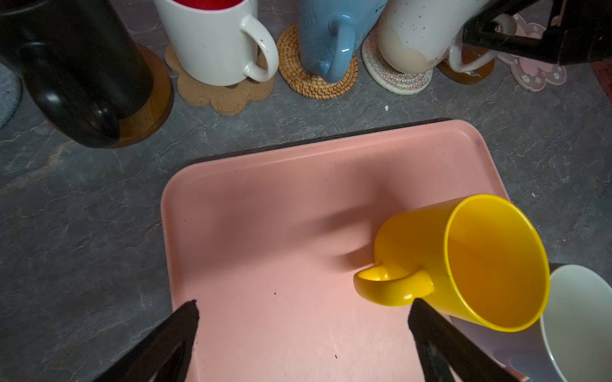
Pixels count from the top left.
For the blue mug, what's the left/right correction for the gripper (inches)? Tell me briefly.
That's 1.1 inches to the right.

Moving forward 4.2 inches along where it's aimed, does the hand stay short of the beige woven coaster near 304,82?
yes

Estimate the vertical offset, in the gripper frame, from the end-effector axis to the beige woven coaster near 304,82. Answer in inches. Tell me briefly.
3.1 inches up in the wrist view.

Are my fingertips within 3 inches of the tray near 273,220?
no

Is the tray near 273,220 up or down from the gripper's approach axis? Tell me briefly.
Shift down.

